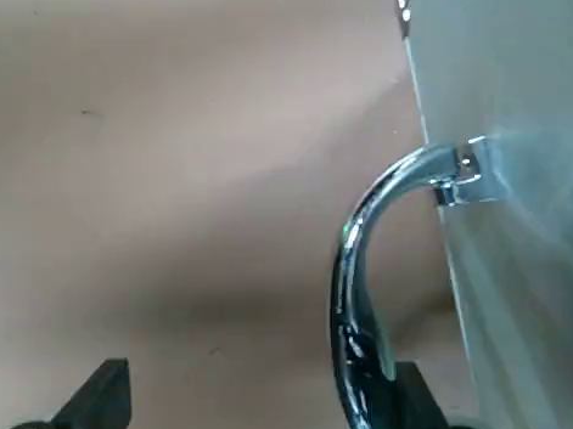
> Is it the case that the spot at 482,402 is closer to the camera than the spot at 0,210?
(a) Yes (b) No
(a)
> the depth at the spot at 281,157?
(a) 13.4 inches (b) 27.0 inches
(a)
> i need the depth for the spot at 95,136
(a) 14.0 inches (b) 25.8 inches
(a)
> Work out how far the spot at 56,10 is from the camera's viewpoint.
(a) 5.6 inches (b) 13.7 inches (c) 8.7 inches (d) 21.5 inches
(b)
